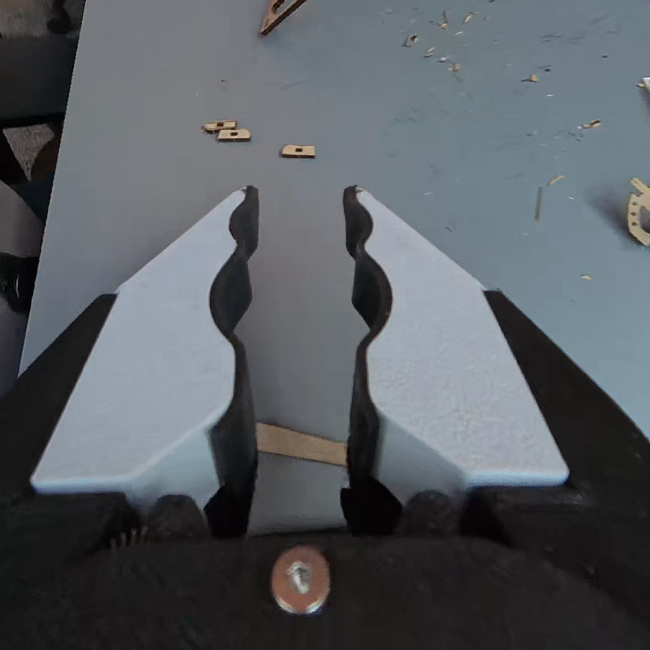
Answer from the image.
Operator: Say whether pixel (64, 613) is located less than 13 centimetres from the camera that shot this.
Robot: yep
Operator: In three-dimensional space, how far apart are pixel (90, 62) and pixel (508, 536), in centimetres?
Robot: 27.5 centimetres
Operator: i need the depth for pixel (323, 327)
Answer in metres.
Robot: 0.190 metres
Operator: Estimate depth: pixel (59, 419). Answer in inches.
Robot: 2.9 inches
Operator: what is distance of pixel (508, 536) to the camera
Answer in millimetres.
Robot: 64 millimetres
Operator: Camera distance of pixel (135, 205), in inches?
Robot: 8.2 inches
